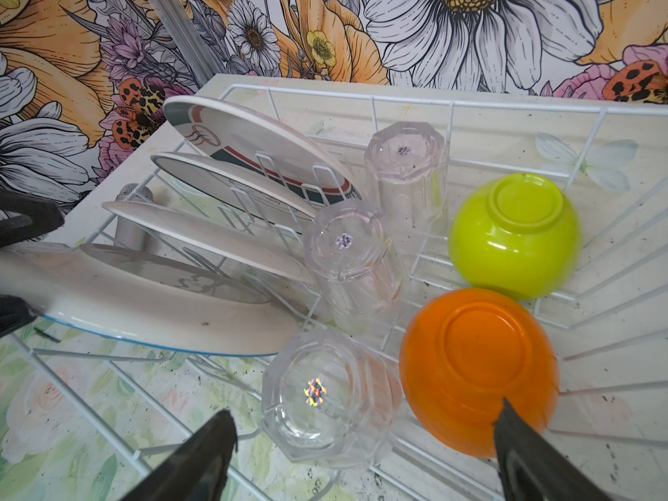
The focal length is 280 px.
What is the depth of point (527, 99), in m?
0.40
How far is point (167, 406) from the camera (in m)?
0.29
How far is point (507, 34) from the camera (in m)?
0.38
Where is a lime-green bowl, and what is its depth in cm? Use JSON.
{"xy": [514, 234], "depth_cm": 21.8}
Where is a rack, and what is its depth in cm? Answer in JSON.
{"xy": [612, 326], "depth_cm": 24.0}
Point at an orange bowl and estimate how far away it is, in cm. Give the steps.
Position in the image: (476, 355)
Edges: (410, 405), (545, 335)
Apparent size = sqrt((545 - 410)**2 + (405 - 335)**2) = 152 px
Actual size ~ 9.8 cm
Depth = focal length * actual size / apparent size = 280 * 9.8 / 152 = 18.1 cm
